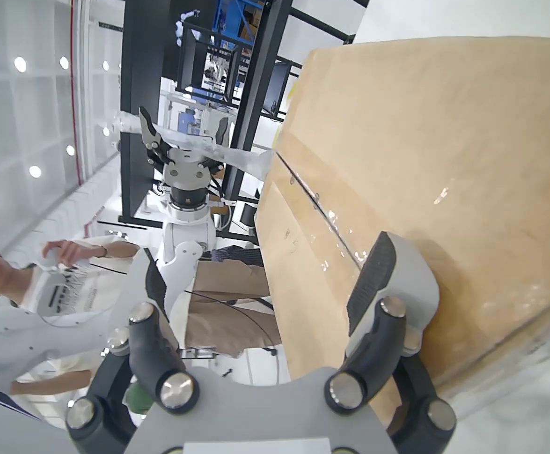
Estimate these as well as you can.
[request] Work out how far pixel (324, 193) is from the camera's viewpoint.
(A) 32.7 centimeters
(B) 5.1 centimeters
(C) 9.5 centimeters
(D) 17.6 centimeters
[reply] (D)
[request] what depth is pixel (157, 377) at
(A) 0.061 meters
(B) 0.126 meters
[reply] (A)
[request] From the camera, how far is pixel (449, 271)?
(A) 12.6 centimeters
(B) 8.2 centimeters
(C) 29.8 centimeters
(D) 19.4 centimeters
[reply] (B)
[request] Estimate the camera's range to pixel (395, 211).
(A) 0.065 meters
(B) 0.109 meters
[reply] (B)
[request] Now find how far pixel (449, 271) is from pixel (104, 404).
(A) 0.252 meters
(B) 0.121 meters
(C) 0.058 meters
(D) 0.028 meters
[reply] (B)
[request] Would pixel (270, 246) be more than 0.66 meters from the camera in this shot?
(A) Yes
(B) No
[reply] (B)
